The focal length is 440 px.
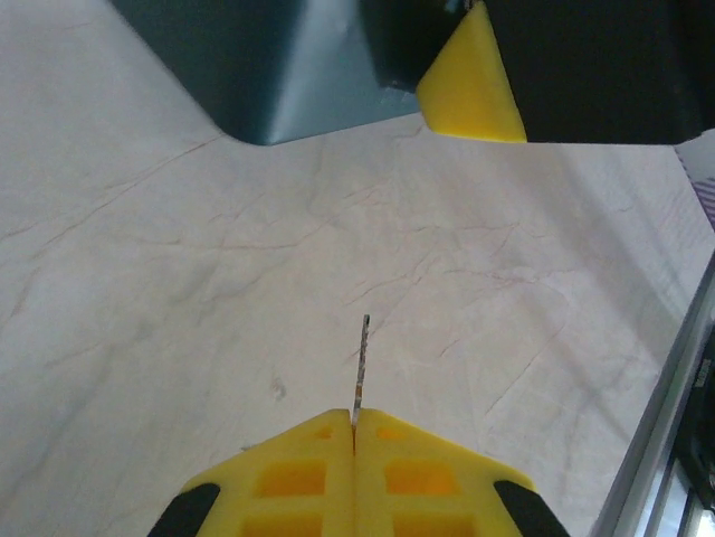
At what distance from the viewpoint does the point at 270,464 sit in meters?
0.071

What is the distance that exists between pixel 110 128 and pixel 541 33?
0.131 metres

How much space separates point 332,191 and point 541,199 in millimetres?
175

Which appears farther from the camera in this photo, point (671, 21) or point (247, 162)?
point (247, 162)

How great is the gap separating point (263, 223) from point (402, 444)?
0.370ft

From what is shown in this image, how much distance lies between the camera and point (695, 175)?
58.0 centimetres

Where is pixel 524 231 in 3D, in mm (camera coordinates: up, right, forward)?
(25, 109, 276)

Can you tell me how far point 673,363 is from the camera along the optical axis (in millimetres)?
356

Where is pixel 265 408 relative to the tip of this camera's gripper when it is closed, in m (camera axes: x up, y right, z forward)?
(-0.012, -0.030, 0.056)

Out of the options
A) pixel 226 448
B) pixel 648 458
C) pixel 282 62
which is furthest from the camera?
pixel 648 458

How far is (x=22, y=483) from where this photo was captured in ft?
0.355

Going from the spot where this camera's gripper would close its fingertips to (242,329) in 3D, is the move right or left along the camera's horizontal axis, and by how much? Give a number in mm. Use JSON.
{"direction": "left", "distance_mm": 38}

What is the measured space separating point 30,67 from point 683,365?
466 millimetres

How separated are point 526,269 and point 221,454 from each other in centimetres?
20.3

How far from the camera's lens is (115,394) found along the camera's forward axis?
0.125 meters

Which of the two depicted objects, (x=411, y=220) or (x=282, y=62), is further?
(x=411, y=220)

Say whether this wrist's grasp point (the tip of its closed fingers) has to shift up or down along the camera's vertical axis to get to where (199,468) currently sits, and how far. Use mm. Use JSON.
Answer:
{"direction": "down", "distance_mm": 25}

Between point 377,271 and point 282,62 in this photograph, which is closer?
point 282,62

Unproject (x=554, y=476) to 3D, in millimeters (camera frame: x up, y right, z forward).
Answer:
(-108, 107, 229)

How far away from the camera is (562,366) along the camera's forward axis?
0.852 ft

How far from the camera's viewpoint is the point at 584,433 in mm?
255

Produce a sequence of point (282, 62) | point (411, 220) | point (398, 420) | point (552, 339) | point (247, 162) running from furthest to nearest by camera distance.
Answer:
1. point (552, 339)
2. point (411, 220)
3. point (247, 162)
4. point (282, 62)
5. point (398, 420)

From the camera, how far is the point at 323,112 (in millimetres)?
135

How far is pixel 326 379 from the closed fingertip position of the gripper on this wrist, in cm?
7.4

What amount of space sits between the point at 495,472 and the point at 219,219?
125 mm

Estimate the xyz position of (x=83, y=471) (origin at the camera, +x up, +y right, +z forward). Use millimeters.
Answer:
(-54, -71, 116)

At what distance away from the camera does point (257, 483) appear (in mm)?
67
